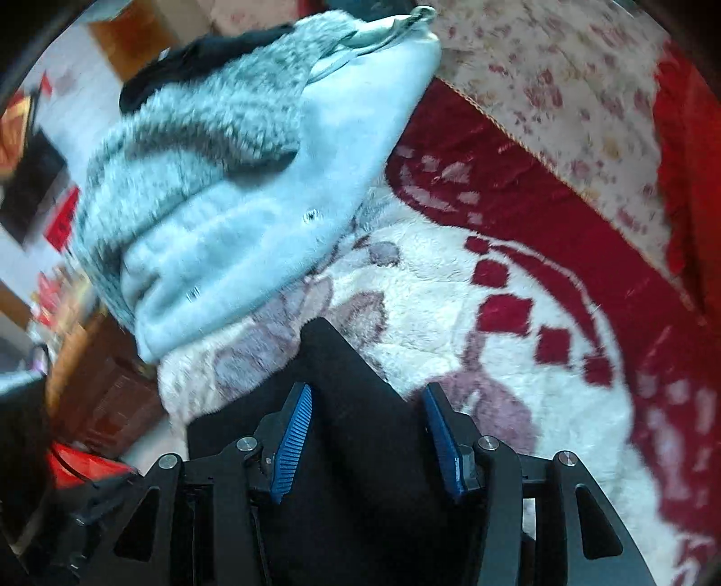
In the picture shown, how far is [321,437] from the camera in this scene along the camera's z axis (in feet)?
0.37

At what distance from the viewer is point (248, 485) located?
6.2 cm

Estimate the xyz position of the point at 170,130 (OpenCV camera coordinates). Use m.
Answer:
(-0.153, -0.150, 0.142)

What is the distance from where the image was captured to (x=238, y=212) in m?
0.20

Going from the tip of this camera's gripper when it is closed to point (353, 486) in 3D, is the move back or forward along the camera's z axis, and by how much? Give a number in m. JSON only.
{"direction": "back", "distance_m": 0.035}

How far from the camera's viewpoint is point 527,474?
0.06 m

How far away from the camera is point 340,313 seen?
0.512 feet

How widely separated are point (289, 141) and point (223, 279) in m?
0.12

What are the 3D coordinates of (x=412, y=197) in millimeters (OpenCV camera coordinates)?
(40, -97, 205)

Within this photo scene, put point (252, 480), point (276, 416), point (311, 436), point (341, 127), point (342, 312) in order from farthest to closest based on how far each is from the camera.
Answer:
1. point (341, 127)
2. point (342, 312)
3. point (311, 436)
4. point (276, 416)
5. point (252, 480)

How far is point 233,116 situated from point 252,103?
2.0 cm

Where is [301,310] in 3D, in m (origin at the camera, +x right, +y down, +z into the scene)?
(-0.039, -0.005, 0.174)

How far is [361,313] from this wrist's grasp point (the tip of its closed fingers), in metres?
0.04

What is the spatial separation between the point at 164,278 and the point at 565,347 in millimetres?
278

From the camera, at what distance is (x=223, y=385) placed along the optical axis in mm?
159

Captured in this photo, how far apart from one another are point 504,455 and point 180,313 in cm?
23.9

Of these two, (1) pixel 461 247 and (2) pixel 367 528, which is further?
(1) pixel 461 247

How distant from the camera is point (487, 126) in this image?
197 mm

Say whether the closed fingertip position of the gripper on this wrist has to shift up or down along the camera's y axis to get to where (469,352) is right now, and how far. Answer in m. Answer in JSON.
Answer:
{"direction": "up", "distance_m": 0.020}

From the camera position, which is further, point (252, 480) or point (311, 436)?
point (311, 436)

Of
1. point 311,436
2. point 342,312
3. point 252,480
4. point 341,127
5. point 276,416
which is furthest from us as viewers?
point 341,127

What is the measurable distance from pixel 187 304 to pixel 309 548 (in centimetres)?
20.0

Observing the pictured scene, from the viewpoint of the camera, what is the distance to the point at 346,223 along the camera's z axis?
0.21m

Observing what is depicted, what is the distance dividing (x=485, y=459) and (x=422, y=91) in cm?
29.6

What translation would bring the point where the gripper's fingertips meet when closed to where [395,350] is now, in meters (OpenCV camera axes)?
(0.015, -0.020, 0.006)

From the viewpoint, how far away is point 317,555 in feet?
0.26
